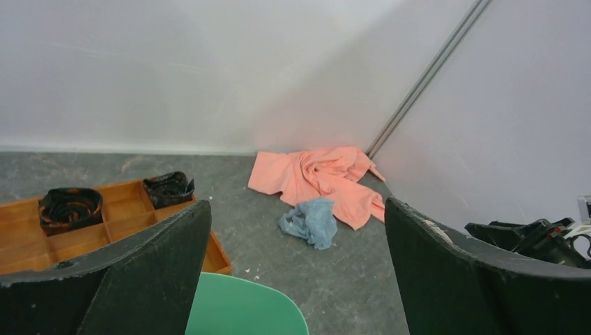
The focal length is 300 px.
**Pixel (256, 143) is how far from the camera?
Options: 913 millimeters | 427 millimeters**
913 millimeters

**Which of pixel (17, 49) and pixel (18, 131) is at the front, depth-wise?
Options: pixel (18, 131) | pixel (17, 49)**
pixel (17, 49)

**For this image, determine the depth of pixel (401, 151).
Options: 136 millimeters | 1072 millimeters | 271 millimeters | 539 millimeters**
1072 millimeters

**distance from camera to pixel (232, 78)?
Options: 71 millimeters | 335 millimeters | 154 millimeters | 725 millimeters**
725 millimeters

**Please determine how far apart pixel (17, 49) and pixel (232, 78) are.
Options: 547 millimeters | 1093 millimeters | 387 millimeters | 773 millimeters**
387 millimeters

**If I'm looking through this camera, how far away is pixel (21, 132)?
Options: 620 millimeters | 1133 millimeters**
620 millimeters

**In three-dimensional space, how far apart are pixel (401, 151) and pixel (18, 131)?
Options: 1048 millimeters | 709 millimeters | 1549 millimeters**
1048 millimeters

